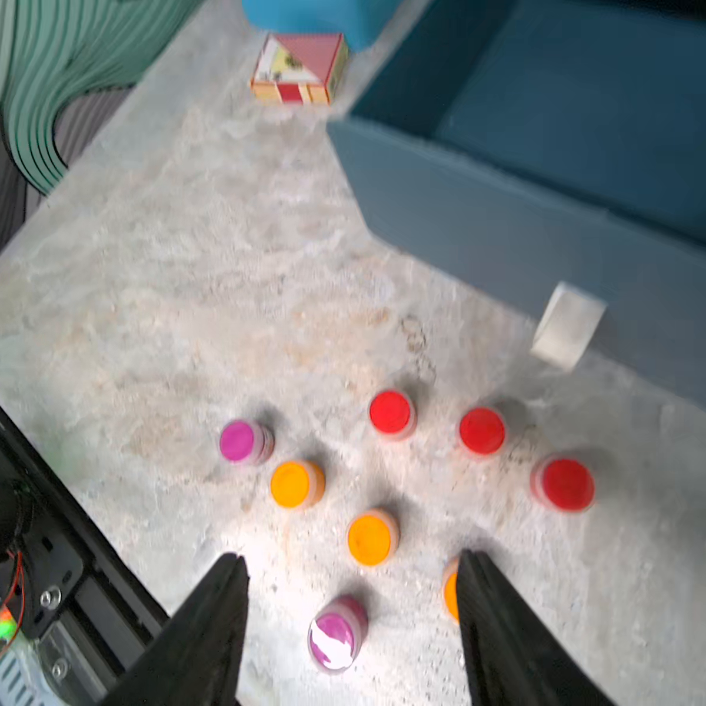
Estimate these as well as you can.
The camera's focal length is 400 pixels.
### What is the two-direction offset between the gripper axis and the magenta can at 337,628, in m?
The sideways and vertical offset from the gripper's axis to the magenta can at 337,628 is 0.005 metres left and 0.171 metres down.

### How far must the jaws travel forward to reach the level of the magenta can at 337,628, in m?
The approach-axis offset between the TCP and the magenta can at 337,628 is 0.087 metres.

